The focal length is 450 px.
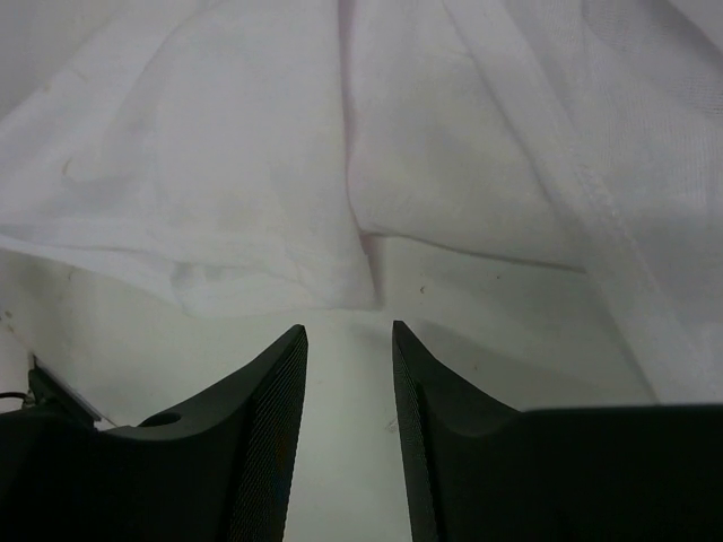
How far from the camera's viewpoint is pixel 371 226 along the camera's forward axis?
17.7 centimetres

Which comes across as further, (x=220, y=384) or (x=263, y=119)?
(x=263, y=119)

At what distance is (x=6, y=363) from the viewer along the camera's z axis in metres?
0.597

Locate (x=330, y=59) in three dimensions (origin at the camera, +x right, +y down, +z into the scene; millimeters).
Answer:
(-14, -88, 181)

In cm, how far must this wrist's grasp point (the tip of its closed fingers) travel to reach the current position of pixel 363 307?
3.6

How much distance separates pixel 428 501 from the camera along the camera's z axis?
75mm

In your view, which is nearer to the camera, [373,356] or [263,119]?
[373,356]

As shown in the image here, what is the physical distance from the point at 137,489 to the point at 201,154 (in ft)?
0.711

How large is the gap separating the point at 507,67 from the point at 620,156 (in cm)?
4.4

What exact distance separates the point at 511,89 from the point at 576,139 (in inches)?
1.03

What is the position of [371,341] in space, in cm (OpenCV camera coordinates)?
(0.3, 2.7, 18.4)

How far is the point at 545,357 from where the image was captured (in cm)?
14.0

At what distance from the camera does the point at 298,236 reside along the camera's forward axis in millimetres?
204

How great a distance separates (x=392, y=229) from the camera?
17.1 cm

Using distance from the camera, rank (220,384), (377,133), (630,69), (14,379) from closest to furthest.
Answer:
(220,384), (630,69), (377,133), (14,379)

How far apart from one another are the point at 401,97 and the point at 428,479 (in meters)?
0.132

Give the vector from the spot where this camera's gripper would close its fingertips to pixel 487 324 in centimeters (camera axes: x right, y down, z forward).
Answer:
(4.7, -0.2, 0.1)

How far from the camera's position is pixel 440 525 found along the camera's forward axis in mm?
71

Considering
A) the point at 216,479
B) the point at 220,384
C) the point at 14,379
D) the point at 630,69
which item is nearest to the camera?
the point at 216,479

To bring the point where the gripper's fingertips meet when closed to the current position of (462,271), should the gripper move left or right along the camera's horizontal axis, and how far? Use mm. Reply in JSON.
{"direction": "right", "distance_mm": 39}

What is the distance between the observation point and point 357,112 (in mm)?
175

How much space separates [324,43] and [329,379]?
145 mm

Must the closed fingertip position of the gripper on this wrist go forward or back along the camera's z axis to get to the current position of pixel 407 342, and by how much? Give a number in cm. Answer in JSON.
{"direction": "back", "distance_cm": 2.5}

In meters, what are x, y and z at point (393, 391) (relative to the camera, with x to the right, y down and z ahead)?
(0.012, 0.047, 0.180)

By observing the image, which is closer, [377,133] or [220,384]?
[220,384]

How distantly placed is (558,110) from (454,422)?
0.335 feet

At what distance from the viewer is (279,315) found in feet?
0.719
